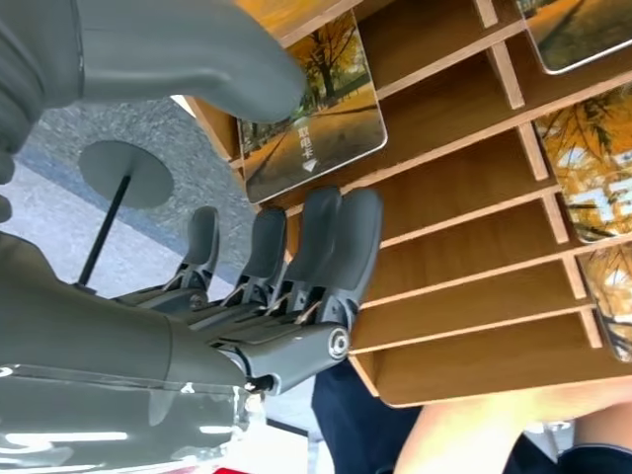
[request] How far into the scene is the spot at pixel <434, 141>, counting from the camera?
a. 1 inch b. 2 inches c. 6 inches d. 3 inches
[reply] c.
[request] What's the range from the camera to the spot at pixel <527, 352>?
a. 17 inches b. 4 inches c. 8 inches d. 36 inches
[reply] c.
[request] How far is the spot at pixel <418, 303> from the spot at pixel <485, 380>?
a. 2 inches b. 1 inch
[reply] a.
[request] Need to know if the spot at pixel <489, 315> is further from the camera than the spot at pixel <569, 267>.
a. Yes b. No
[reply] a.
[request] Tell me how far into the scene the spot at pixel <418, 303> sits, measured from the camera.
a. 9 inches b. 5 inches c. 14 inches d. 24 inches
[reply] a.
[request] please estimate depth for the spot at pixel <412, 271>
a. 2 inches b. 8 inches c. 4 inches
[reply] b.
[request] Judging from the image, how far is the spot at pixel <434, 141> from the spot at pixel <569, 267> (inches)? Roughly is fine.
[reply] 3 inches
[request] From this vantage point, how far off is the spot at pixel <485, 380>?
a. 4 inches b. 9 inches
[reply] b.
